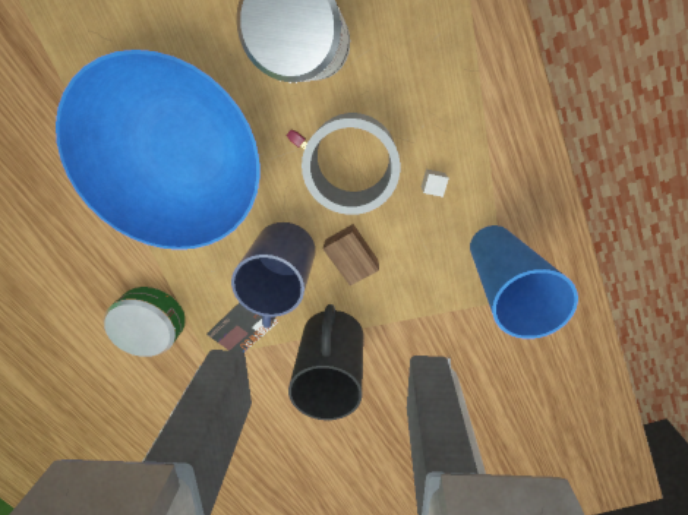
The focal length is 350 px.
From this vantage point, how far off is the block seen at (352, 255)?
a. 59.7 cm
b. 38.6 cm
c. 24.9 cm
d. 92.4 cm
b
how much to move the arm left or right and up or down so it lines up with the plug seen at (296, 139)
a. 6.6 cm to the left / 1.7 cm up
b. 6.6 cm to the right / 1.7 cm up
a
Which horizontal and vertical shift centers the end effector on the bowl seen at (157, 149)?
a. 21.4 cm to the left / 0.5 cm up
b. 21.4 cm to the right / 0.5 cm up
a
